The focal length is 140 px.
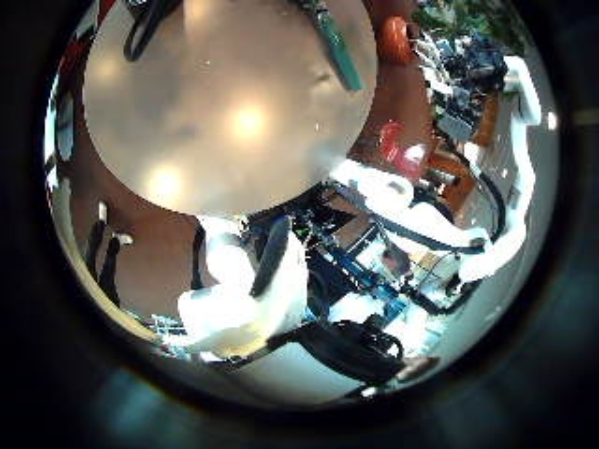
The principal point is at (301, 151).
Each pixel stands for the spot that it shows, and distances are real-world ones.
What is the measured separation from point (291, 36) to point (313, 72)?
0.352 feet

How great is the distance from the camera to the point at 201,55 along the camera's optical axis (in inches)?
7.78

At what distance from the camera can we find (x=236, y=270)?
0.194 m

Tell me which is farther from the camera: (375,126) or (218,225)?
(375,126)

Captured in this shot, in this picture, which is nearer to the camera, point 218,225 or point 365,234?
point 218,225

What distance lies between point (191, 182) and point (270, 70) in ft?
0.973

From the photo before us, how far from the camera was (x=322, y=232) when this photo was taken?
1.182 feet

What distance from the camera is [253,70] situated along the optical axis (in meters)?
0.263

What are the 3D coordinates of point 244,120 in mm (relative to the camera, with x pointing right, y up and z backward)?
(-121, 66, -282)

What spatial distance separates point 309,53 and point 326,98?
131mm

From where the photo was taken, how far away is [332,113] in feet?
1.337

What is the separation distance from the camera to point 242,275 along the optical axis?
18.9 cm

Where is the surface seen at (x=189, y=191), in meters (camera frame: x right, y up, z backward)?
(-0.242, -0.086, -0.249)

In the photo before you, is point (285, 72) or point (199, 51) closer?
point (199, 51)

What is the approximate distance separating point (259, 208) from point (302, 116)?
0.877ft

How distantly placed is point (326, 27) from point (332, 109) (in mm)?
229

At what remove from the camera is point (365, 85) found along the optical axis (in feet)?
1.516

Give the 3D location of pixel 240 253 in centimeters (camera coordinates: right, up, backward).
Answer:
(-12.7, -21.0, -23.8)

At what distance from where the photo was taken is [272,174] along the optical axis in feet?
1.157

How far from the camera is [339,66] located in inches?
14.80

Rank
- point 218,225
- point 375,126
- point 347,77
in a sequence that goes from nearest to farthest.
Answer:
point 218,225 < point 347,77 < point 375,126

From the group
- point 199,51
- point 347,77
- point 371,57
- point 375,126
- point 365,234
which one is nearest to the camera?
point 199,51

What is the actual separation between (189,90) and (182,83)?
0.022 metres
